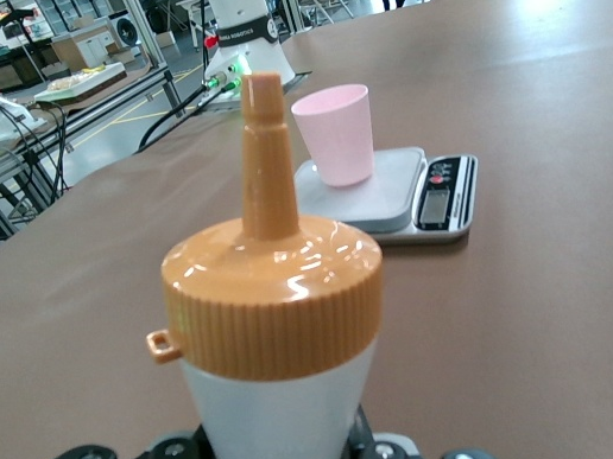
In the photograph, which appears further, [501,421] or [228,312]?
[501,421]

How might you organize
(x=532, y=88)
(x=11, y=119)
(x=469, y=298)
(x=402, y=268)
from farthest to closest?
(x=11, y=119) → (x=532, y=88) → (x=402, y=268) → (x=469, y=298)

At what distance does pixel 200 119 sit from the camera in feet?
3.28

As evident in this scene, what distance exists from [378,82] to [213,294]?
0.85 m

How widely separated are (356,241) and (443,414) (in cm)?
21.2

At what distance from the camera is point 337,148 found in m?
0.44

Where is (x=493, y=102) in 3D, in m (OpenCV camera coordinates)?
(0.265, -0.180, 0.646)

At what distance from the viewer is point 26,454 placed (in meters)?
0.34

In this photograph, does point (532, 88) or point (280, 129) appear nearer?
point (280, 129)

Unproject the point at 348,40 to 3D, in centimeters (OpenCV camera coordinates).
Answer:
(11.5, -51.4, 126.6)

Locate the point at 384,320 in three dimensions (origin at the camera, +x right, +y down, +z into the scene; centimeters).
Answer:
(6.0, 7.1, 35.2)

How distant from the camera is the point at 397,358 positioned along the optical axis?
318 mm

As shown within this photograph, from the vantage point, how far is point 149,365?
386 mm

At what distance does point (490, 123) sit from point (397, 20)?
2.834ft

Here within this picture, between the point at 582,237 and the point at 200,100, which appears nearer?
the point at 582,237

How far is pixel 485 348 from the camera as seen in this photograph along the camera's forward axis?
0.30 meters

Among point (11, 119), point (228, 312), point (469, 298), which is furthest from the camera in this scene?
point (11, 119)

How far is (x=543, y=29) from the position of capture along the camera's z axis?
88.1 centimetres

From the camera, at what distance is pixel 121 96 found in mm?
1757

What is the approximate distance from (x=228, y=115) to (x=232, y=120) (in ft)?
0.13

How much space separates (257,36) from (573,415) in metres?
0.92

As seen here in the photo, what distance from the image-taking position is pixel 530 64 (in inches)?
28.85

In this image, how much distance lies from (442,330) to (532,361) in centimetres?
6.4
